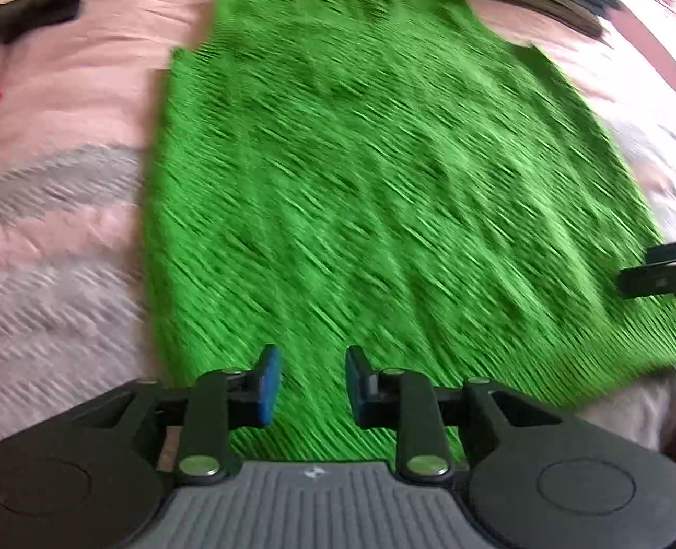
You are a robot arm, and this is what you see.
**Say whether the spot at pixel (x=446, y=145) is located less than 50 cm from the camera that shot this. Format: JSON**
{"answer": true}

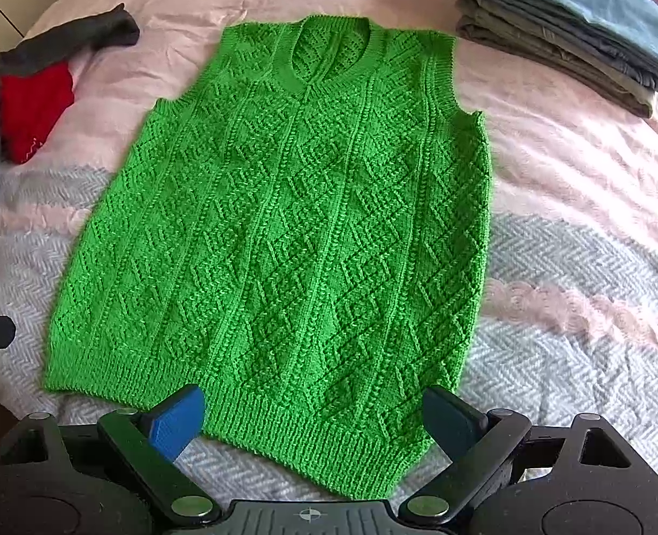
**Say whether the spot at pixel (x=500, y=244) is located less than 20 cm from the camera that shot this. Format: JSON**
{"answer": false}

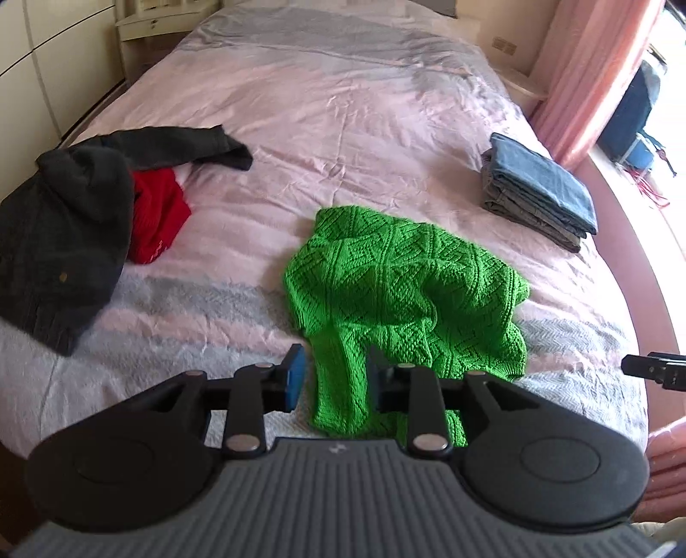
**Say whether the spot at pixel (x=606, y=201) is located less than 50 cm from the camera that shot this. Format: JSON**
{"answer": false}

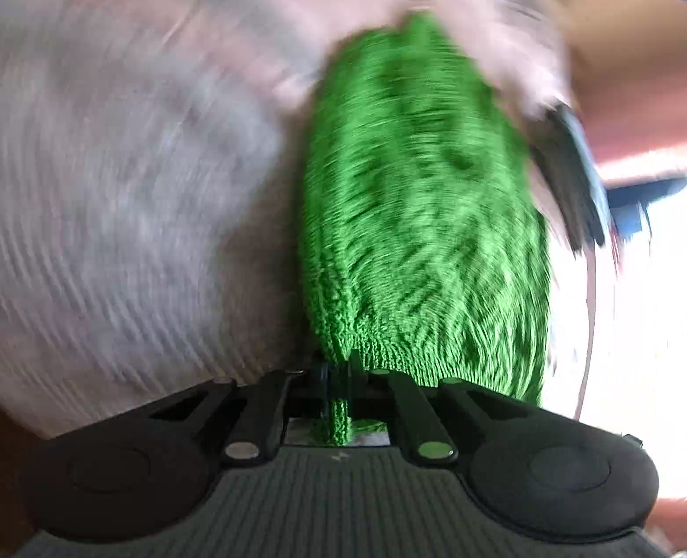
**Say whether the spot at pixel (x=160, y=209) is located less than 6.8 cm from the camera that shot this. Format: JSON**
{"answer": false}

